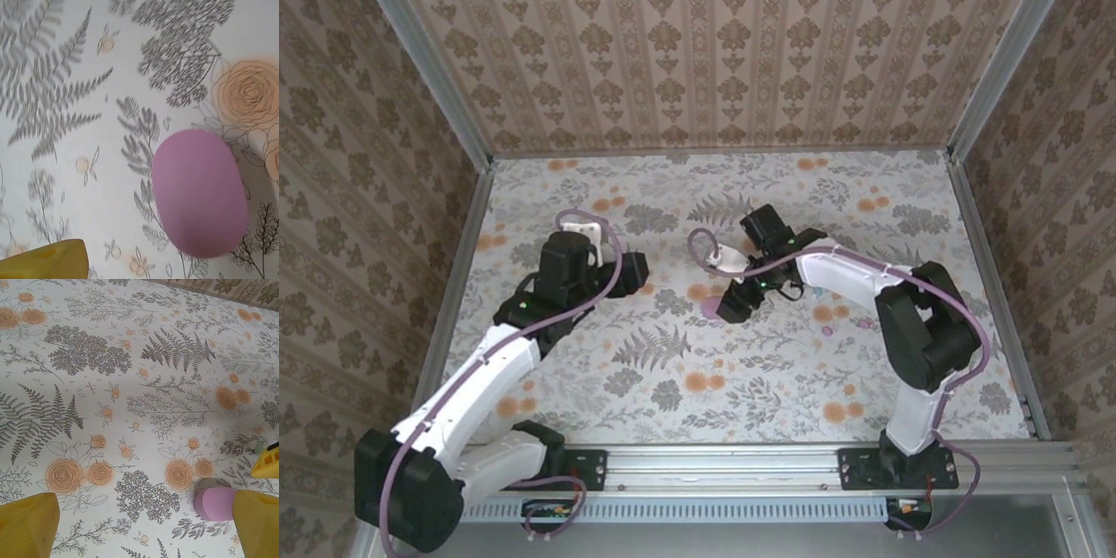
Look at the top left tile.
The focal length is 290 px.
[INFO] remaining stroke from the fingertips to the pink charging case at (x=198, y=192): 3.9 cm
